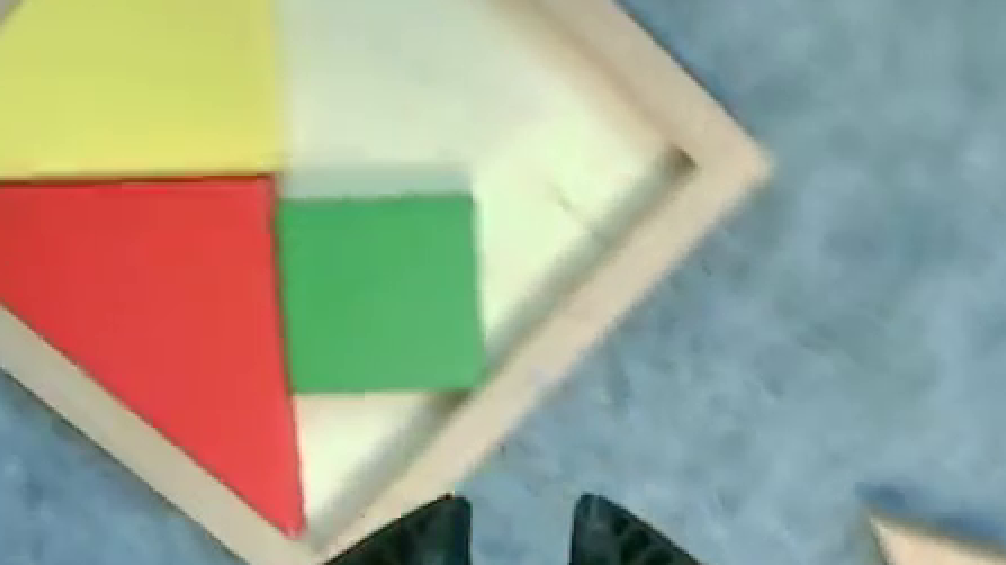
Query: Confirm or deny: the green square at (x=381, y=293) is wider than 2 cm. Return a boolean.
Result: true
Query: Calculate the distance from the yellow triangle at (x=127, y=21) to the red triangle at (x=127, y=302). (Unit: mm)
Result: 48 mm
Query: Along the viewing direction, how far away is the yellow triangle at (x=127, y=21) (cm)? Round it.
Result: 17 cm
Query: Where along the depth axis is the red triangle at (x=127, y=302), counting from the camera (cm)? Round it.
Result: 18 cm
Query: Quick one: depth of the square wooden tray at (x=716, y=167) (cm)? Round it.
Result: 18 cm
